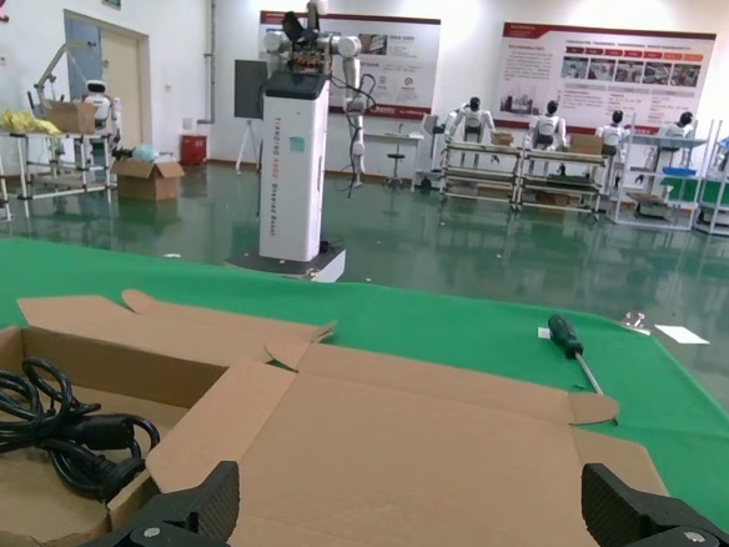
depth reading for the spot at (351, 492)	0.33 meters
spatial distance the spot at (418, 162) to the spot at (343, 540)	6.38 meters
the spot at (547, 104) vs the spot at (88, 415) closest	the spot at (88, 415)
